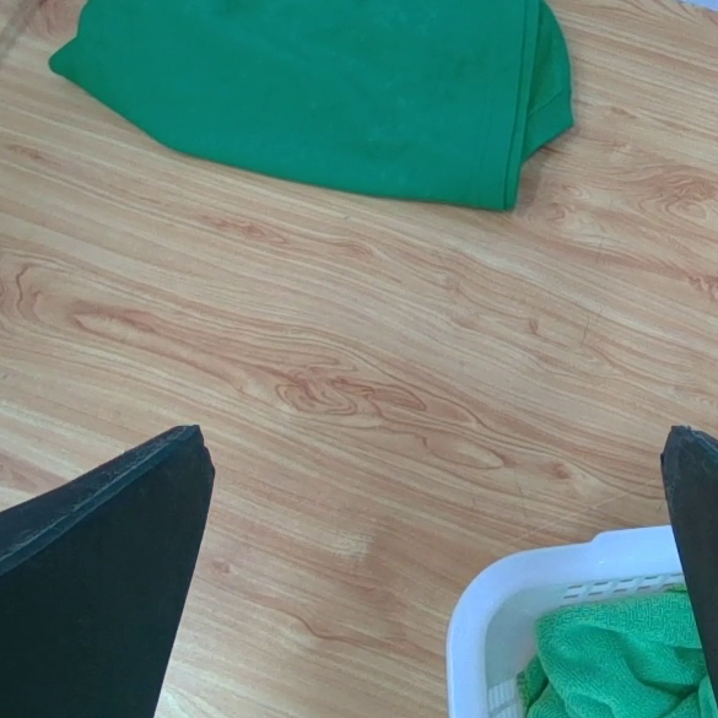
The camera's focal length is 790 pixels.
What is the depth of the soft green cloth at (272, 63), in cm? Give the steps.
Actual span ~ 32.1 cm
Opposite edges: (49, 63), (568, 63)
Span in the image = 568 - 49 = 519 px
Depth = focal length * actual span / span in the image = 790 * 32.1 / 519 = 48.9 cm
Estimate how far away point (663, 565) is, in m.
0.309
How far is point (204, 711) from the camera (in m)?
0.382
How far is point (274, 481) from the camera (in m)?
0.420
